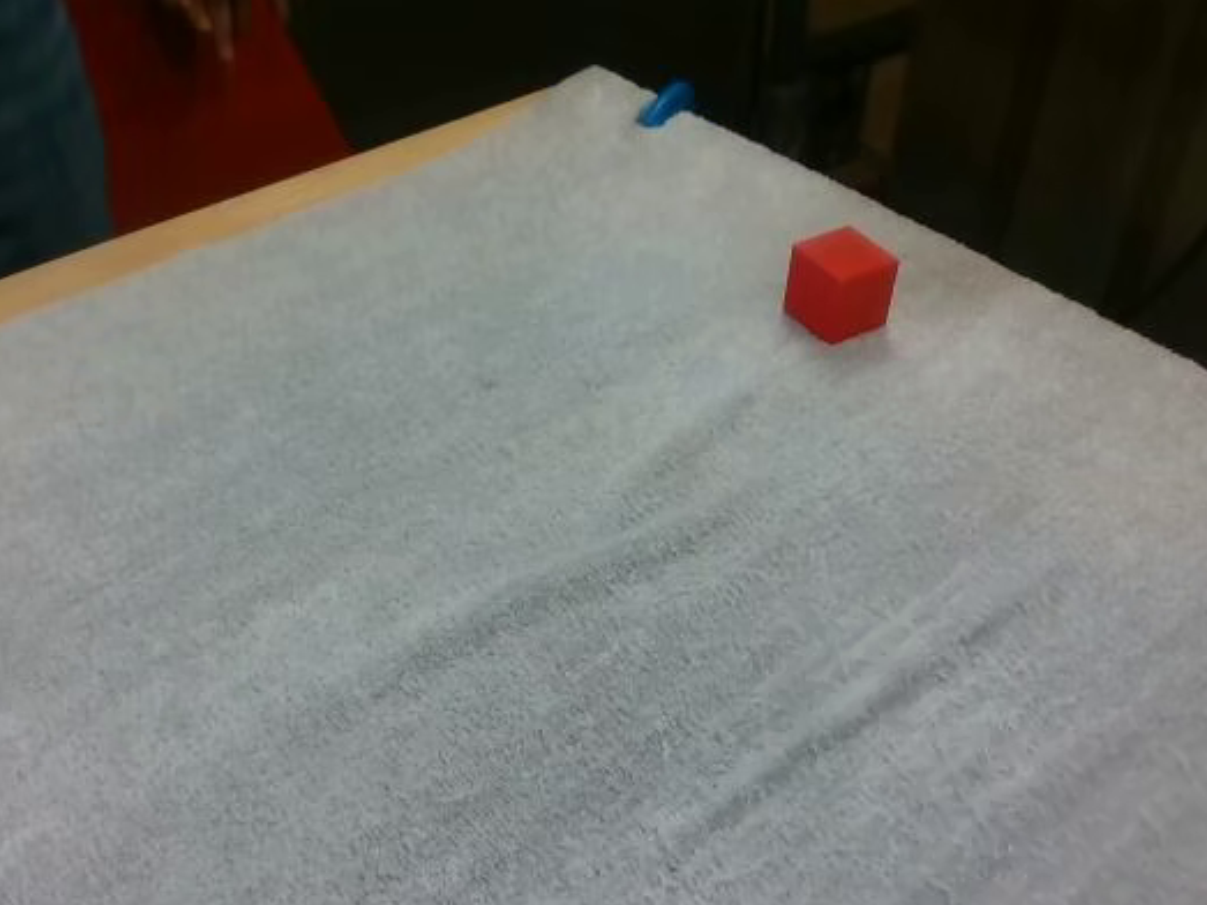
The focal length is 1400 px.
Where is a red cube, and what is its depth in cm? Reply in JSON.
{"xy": [838, 292], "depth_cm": 68.9}
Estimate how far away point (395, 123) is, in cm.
114.1
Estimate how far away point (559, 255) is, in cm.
75.6
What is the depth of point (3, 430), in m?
0.619
